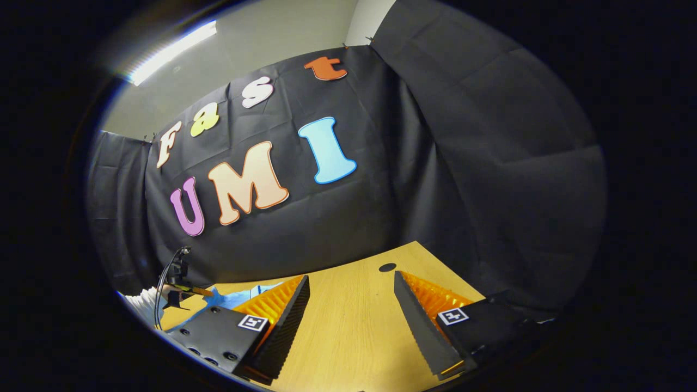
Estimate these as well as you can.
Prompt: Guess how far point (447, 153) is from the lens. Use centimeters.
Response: 61.1

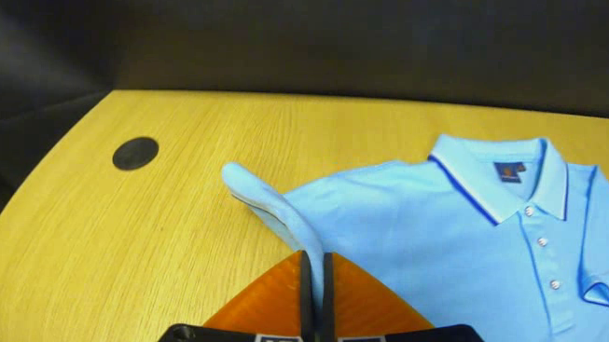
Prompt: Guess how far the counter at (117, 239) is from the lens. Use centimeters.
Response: 19.1

